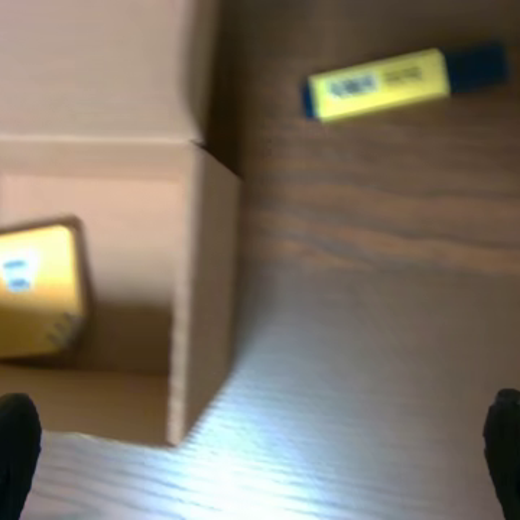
Operator: Suppose the barcode at pixel (x=357, y=85) doesn't move. Would the gripper need to move left to come in line with it?
Options: No | Yes
Robot: No
Operator: Does moving the gripper forward 50 centimetres result in the fingertips passing the barcode at pixel (x=357, y=85)?
Options: Yes | No
Robot: Yes
Operator: Is the box at pixel (x=7, y=110) beyond a 40 centimetres straight-line reach from the fingertips of the gripper?
Options: Yes | No
Robot: No
Operator: In this image, which way should the gripper move vertically to get closer to the barcode at pixel (x=357, y=85)? Answer up or down.
Options: up | down
Robot: up
